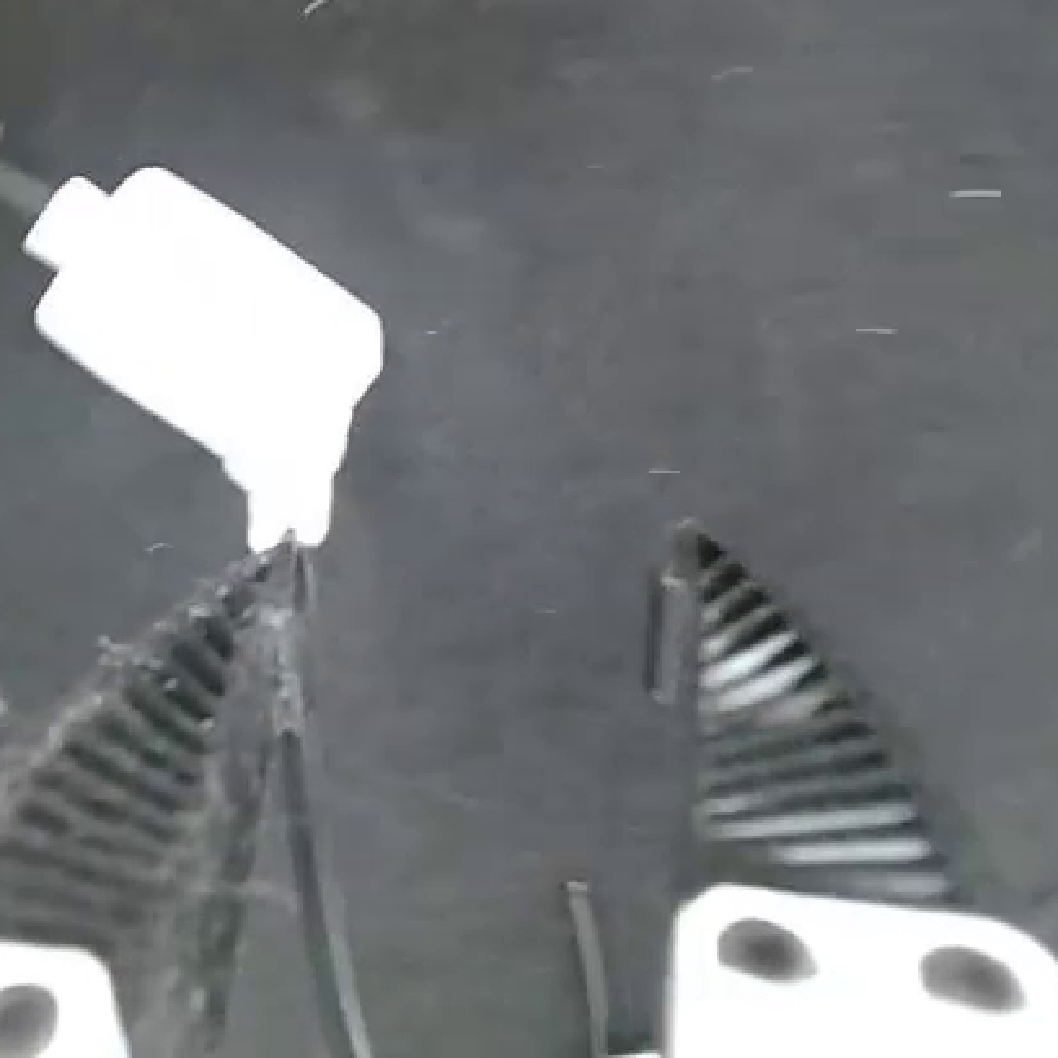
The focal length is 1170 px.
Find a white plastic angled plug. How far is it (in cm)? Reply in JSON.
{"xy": [177, 301], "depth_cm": 19.3}
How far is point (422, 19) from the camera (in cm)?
18.7
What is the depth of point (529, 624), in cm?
23.8
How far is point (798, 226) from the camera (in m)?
0.204
